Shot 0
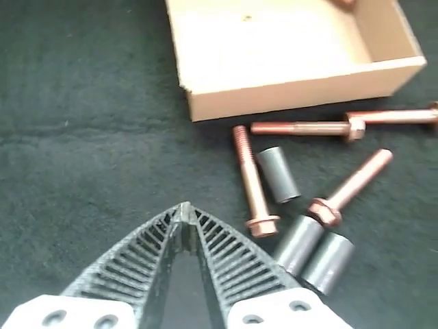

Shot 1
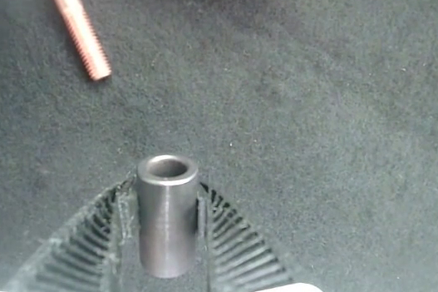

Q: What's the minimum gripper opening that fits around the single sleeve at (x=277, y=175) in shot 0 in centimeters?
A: approximately 1.7 centimetres
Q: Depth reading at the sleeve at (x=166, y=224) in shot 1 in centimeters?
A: approximately 11.3 centimetres
